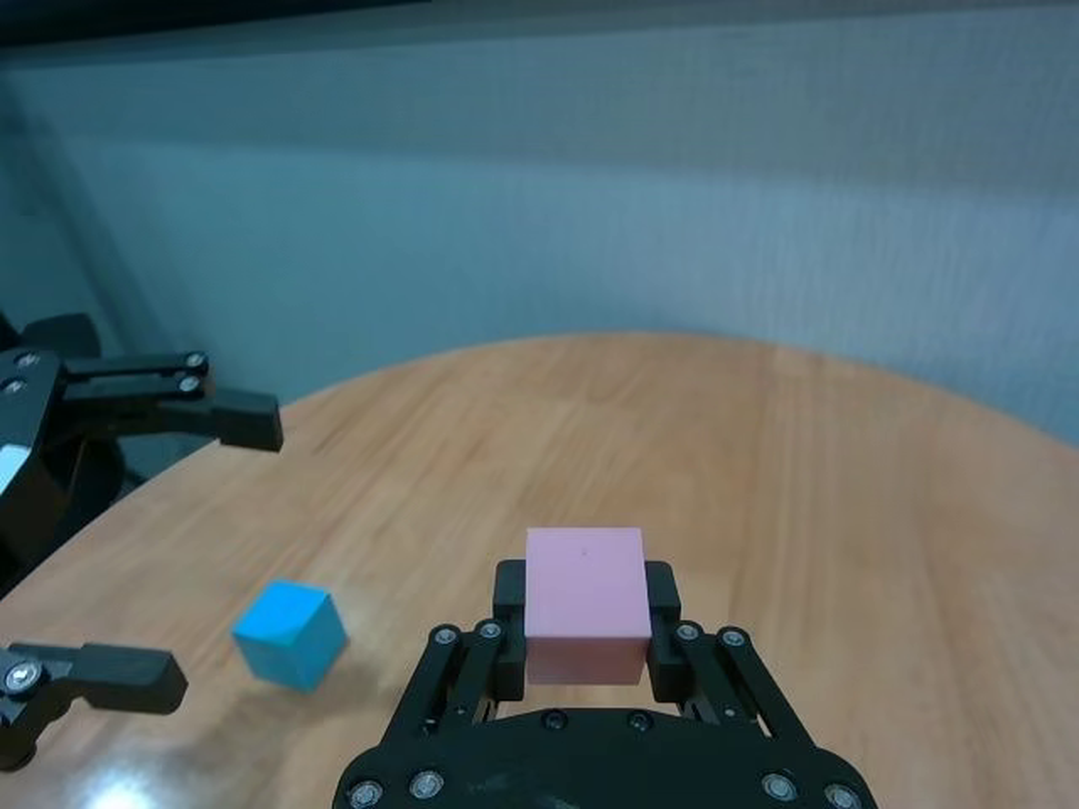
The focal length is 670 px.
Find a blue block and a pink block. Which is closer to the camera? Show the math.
Blue block: pixel (290, 636), depth: about 26.7 cm
Pink block: pixel (585, 590), depth: about 15.0 cm
Depths: 15.0 < 26.7
Answer: pink block
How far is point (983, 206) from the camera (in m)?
0.375
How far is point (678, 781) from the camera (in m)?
0.101
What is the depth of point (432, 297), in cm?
68.4
